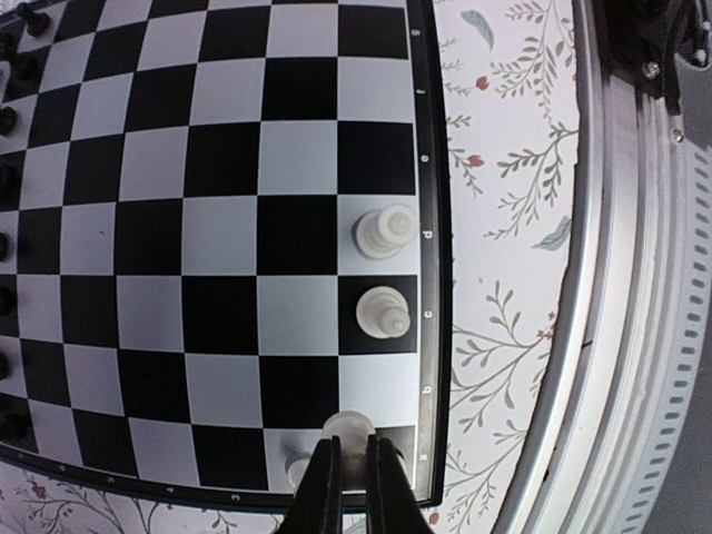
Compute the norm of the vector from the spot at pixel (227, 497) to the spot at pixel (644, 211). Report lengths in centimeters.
26.6 cm
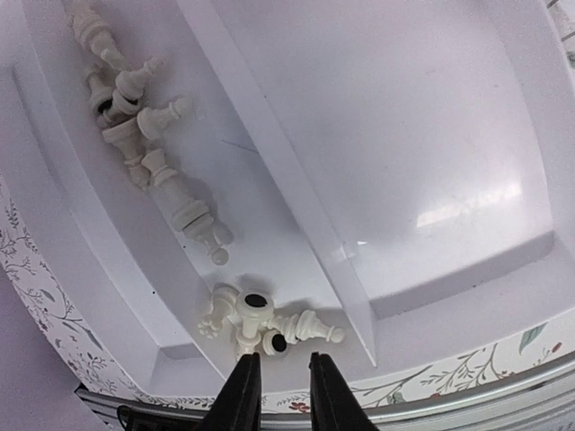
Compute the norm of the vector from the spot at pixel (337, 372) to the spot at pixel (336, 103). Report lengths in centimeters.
9.5 cm
